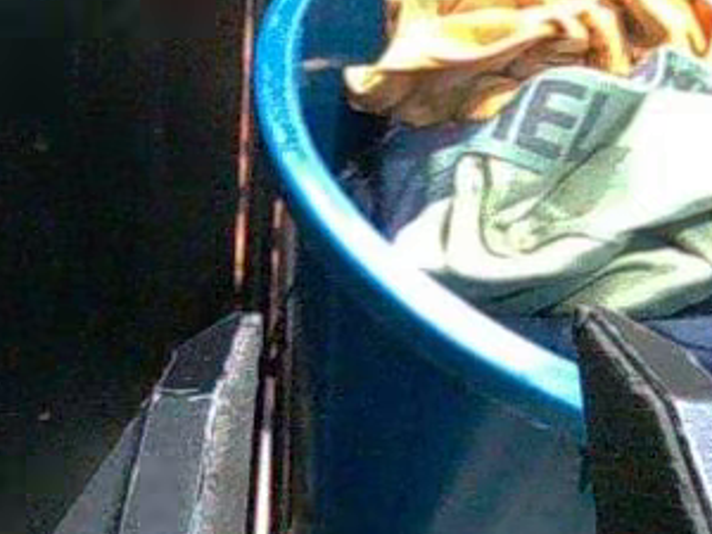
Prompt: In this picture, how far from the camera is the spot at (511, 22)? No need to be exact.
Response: Around 39 cm.

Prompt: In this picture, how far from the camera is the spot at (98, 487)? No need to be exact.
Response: Around 8 cm.

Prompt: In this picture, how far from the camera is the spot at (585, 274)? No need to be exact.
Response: Around 27 cm.

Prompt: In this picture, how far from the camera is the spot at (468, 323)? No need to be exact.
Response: Around 25 cm.

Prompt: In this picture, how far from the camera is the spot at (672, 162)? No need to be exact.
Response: Around 28 cm.

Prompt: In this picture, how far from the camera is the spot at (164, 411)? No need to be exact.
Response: Around 9 cm.

